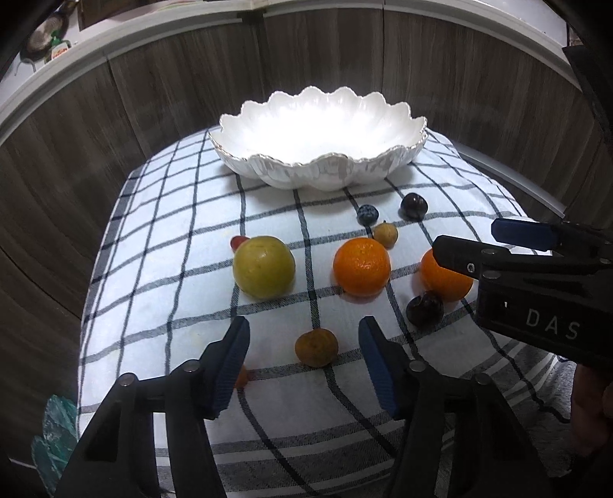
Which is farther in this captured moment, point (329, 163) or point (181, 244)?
point (181, 244)

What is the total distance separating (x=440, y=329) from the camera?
0.15 meters

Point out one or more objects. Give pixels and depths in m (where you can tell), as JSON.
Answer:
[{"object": "checked cloth", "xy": [161, 238], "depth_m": 0.238}, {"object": "yellow-green fruit", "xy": [263, 267], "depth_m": 0.160}, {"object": "small brownish-orange fruit", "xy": [316, 348], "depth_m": 0.139}, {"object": "tiny orange-red fruit", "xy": [241, 377]}]

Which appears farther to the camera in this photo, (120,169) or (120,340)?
(120,169)

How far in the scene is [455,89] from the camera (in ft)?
1.10

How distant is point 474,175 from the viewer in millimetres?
260

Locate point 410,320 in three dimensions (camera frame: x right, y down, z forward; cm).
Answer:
(7.8, 4.4, 15.6)

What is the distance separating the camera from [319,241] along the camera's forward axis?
0.714ft

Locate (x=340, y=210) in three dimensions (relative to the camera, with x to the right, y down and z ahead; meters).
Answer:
(0.038, -0.052, 0.240)

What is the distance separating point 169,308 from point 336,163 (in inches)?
7.58

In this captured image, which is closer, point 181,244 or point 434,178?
point 181,244

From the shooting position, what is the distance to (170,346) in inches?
6.38

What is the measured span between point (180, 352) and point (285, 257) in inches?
4.48

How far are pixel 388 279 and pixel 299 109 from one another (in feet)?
1.11

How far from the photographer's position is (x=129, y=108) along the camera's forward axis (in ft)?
1.04

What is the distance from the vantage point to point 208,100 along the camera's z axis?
1.574 feet

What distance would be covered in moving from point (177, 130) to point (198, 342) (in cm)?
53.5

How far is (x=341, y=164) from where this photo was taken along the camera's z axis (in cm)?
18.7
